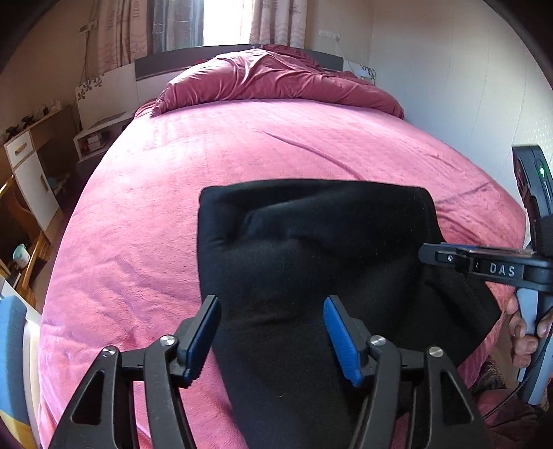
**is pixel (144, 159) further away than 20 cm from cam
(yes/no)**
yes

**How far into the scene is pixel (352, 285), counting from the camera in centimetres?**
16.1

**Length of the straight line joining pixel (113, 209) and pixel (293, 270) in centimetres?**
27.2

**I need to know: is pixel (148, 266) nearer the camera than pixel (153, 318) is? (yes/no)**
no

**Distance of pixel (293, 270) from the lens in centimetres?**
15.9

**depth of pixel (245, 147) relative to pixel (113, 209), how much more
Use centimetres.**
12.3

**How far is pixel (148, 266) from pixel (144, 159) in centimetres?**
29.8

